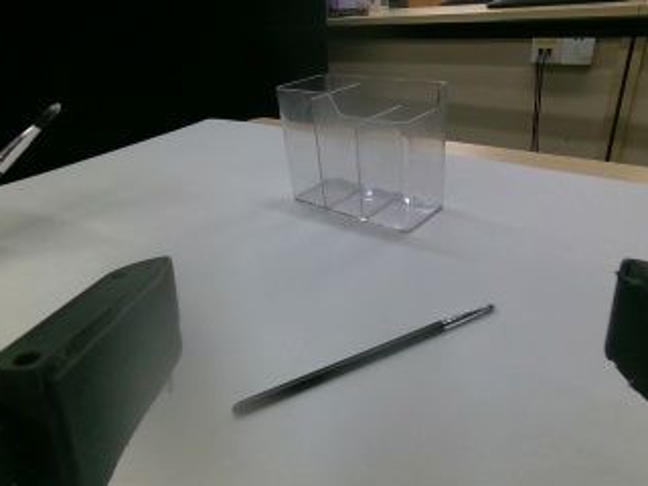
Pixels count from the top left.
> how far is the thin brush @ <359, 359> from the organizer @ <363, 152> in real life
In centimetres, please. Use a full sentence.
The real-world distance between the organizer @ <363, 152> and the thin brush @ <359, 359> is approximately 15.9 cm.
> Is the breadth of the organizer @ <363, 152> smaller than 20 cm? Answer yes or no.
Yes.
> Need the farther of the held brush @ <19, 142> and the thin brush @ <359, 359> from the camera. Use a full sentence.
Of the held brush @ <19, 142> and the thin brush @ <359, 359>, the one with the larger depth is the held brush.
